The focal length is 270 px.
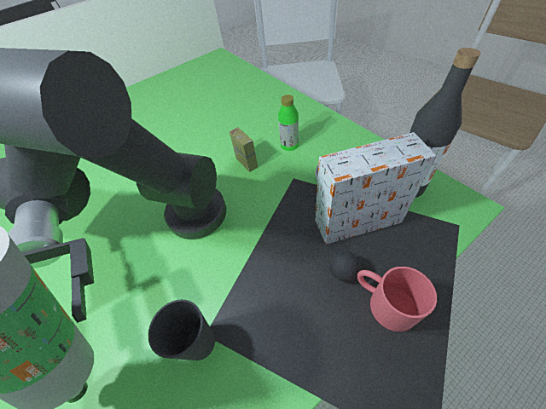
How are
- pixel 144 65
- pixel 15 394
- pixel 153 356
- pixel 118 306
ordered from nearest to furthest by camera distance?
pixel 15 394, pixel 153 356, pixel 118 306, pixel 144 65

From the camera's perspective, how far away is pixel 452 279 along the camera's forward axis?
500 mm

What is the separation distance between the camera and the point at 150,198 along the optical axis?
0.533 metres

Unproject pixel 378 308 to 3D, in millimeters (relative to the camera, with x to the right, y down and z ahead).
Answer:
(172, 169, 444)

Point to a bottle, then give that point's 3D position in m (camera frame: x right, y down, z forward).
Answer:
(288, 123), at (0.039, -0.202, 0.680)

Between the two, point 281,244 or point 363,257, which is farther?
point 281,244

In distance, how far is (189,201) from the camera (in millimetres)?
500

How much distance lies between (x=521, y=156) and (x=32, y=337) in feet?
7.319

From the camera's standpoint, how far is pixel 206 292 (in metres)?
0.529

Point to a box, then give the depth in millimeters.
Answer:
[243, 149], 656 millimeters

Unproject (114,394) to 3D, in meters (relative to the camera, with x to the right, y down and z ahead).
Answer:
(-0.256, 0.308, 0.440)

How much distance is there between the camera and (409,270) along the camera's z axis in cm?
43.5

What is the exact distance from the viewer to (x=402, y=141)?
0.455 m

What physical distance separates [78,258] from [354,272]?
43.0 centimetres

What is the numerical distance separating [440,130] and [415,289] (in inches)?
10.88

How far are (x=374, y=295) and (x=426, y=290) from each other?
0.267ft

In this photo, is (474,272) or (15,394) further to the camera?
(474,272)

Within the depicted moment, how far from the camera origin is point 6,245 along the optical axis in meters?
0.222

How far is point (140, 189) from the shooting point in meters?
0.519
